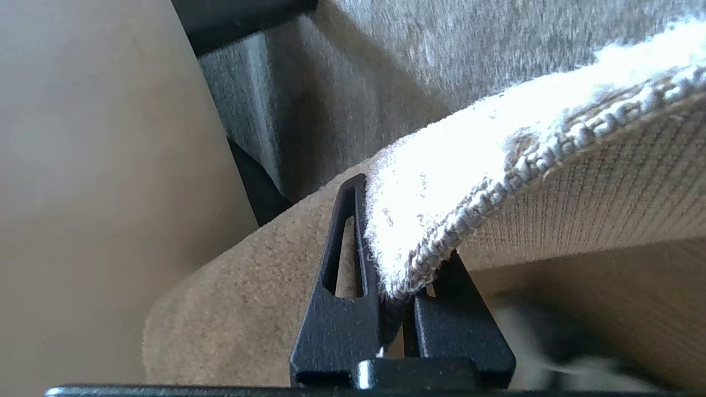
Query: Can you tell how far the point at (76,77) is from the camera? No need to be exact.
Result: approx. 20 centimetres
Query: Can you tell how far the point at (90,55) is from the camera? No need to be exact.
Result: approx. 20 centimetres
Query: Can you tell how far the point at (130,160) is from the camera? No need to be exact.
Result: approx. 23 centimetres
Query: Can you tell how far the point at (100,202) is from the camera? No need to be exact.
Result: approx. 22 centimetres
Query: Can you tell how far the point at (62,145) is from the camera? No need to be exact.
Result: approx. 20 centimetres
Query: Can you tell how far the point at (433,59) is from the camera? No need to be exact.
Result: approx. 29 centimetres
